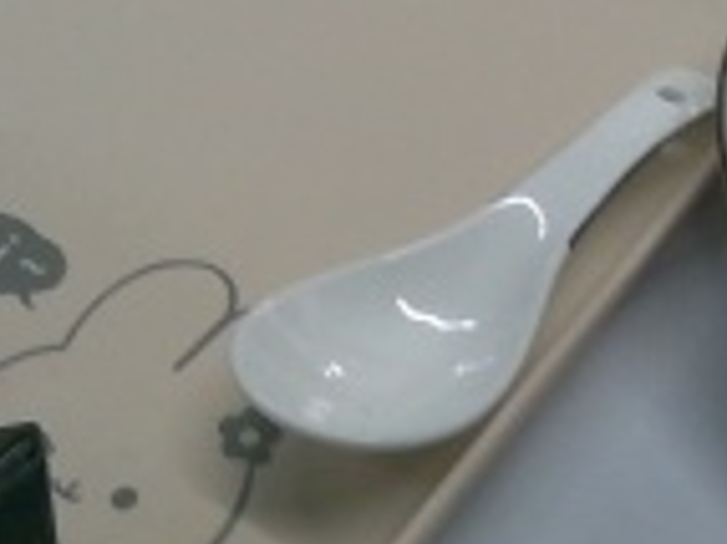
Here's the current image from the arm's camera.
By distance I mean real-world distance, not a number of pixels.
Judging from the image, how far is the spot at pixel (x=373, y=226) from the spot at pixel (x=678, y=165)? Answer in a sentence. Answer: The spot at pixel (x=373, y=226) and the spot at pixel (x=678, y=165) are 2.6 inches apart.
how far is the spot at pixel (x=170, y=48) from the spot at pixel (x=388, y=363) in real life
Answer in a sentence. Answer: The spot at pixel (x=388, y=363) and the spot at pixel (x=170, y=48) are 4.8 inches apart.
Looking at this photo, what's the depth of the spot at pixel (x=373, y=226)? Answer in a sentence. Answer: Along the camera's viewing axis, the spot at pixel (x=373, y=226) is 9.2 inches out.
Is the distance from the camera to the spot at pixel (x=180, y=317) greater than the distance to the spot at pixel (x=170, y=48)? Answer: No
